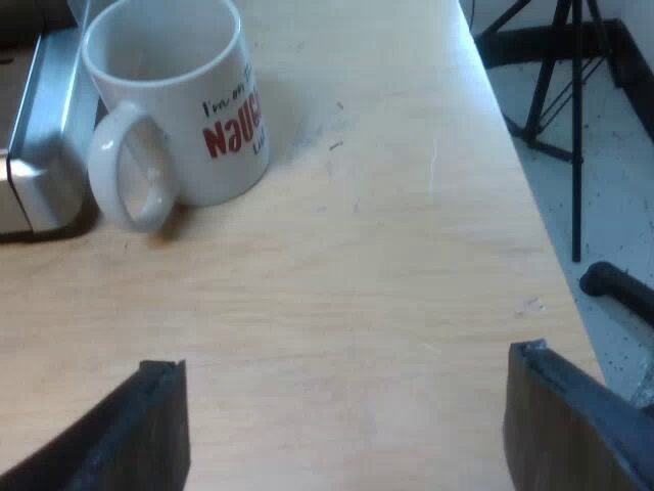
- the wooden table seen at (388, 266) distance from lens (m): 0.344
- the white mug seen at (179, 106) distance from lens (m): 0.309
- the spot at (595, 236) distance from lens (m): 1.241
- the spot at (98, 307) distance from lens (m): 0.342
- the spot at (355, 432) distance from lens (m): 0.292
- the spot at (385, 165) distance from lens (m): 0.389
